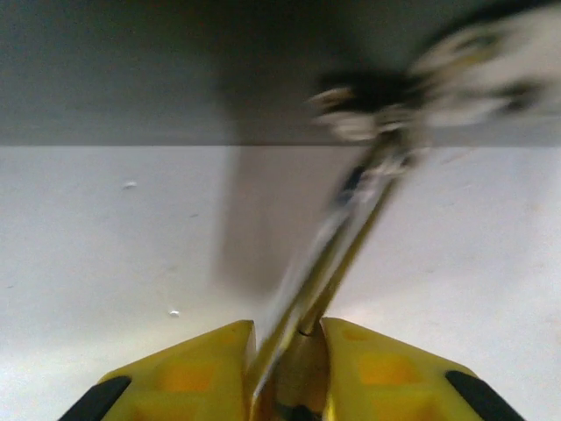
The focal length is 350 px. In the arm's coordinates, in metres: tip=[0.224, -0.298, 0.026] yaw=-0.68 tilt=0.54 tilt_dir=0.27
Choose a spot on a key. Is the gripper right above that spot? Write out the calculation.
Key: pixel (342, 237)
Going straight down, the gripper lands at: (286, 338)
Offset right in the image ~ 0.021 m
Offset up in the image ~ 0.026 m
Image right, in the arm's axes = (cos(yaw), sin(yaw)) = (cos(-0.68), sin(-0.68)) = (0.778, -0.629)
Image up, in the arm's axes = (-sin(yaw), cos(yaw)) = (0.629, 0.778)
Move = offset right * image right + offset up * image up = 0.021 * (0.778, -0.629) + 0.026 * (0.629, 0.778) = (0.033, 0.007) m
Target = tip + move = (0.224, -0.298) + (0.033, 0.007) = (0.257, -0.291) m
Distance to move = sqrt(0.033**2 + 0.007**2) = 0.034 m
Lined up (within 0.02 m)? 0.034 >= 0.02, so no
